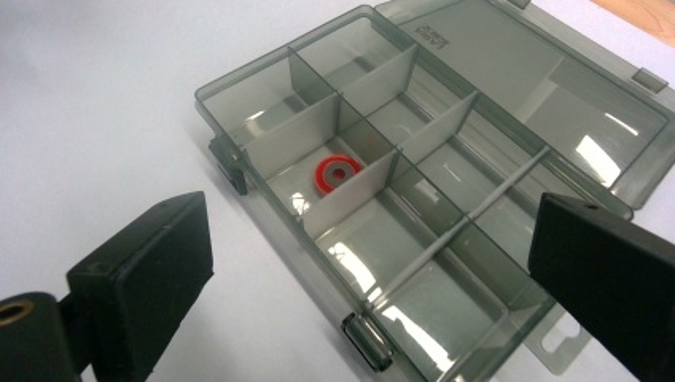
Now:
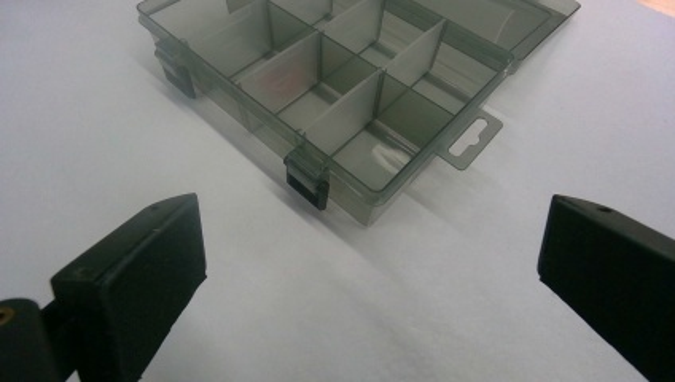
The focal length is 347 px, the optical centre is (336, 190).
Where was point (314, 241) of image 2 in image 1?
out of view
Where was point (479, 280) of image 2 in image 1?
out of view
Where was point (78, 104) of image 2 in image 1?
[123, 184]
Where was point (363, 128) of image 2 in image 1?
[432, 257]
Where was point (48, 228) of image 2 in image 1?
hidden
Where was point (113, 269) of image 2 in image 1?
on the gripper
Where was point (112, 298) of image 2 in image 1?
on the gripper
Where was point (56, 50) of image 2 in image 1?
[106, 111]
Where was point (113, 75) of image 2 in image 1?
[161, 150]
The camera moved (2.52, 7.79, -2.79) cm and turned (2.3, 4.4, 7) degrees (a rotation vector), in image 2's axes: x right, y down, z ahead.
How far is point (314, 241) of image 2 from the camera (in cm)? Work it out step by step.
Same point in image 1: out of view, so can't triangulate
Depth by eye ≈ 18.4 cm
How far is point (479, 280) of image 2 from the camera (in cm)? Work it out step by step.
Same point in image 1: out of view, so can't triangulate
Depth by eye ≈ 17.6 cm
